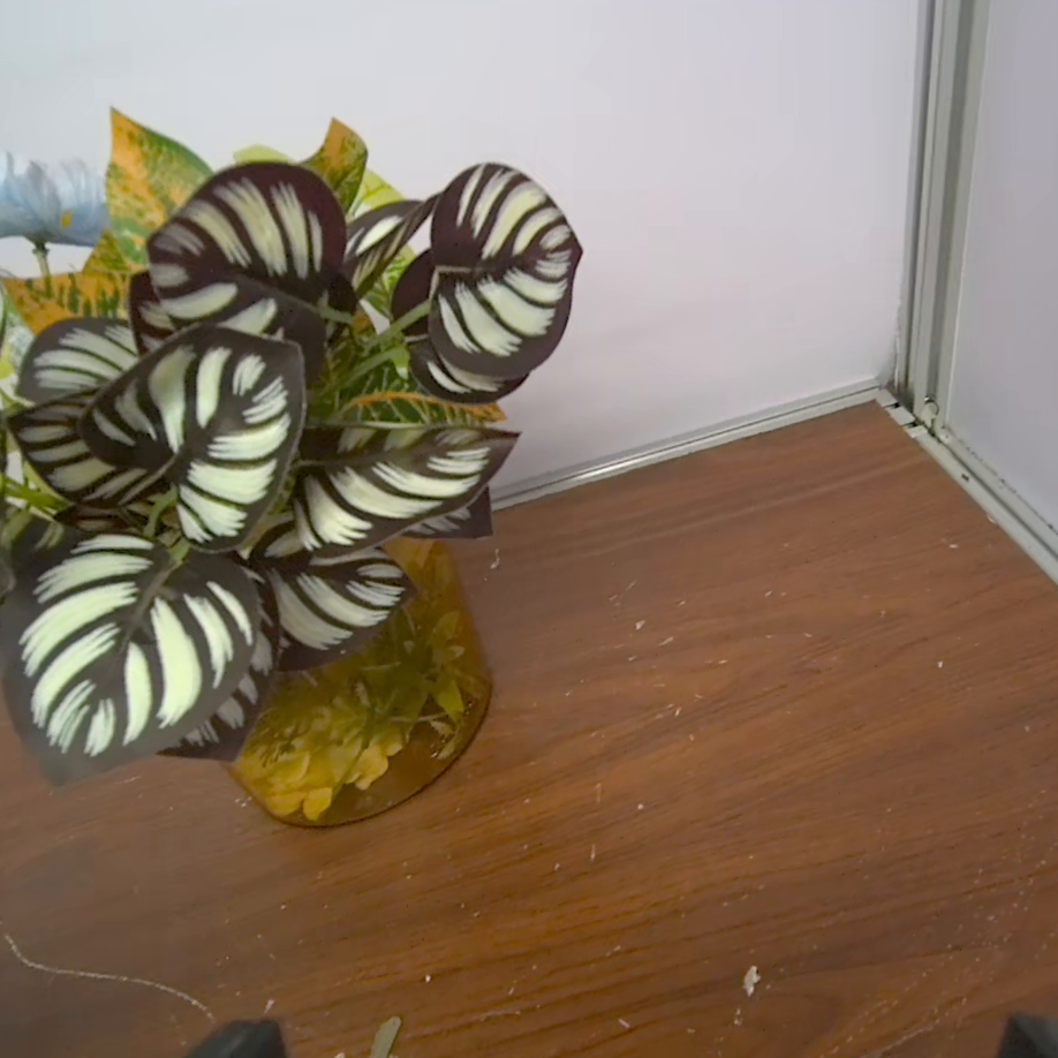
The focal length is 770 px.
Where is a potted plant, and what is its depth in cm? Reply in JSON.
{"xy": [125, 481], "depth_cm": 20.6}
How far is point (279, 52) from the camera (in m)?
0.420
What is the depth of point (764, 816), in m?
0.359
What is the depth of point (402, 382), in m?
0.261
